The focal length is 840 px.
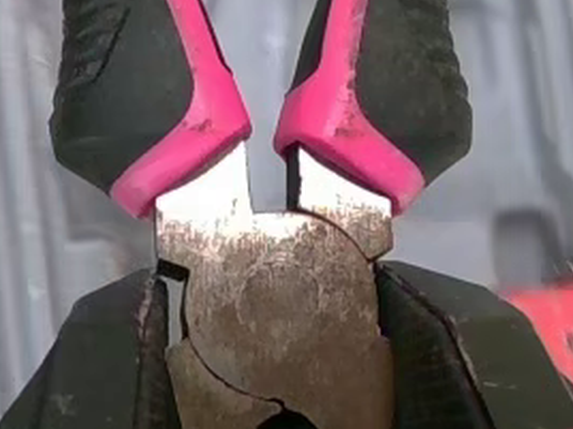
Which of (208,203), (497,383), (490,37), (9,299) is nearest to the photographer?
(497,383)

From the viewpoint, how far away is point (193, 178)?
0.298 feet

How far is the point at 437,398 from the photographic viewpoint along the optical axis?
0.077m

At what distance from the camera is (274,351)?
0.088 meters

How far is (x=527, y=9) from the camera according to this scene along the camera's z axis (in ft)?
0.619

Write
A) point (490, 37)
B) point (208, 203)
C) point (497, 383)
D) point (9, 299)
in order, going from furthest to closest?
point (490, 37), point (9, 299), point (208, 203), point (497, 383)

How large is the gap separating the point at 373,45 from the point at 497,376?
1.58 inches

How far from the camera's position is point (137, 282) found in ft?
0.287

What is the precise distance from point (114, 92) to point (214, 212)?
0.017 metres

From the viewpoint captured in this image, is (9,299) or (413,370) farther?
(9,299)

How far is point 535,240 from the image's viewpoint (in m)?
0.188

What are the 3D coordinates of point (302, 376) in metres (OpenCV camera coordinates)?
(0.001, 0.017, 0.088)

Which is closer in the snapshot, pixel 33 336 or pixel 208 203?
pixel 208 203

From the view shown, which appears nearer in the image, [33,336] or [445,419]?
[445,419]

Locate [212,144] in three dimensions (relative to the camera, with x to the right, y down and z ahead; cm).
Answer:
(-0.8, -0.7, 8.9)

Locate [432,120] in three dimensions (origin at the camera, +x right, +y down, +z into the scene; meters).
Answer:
(0.016, -0.010, 0.094)

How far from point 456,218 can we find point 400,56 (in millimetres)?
92

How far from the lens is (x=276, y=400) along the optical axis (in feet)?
0.286

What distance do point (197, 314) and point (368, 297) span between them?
0.060ft

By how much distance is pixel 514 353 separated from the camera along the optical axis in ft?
0.245

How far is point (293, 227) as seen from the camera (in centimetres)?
9.2
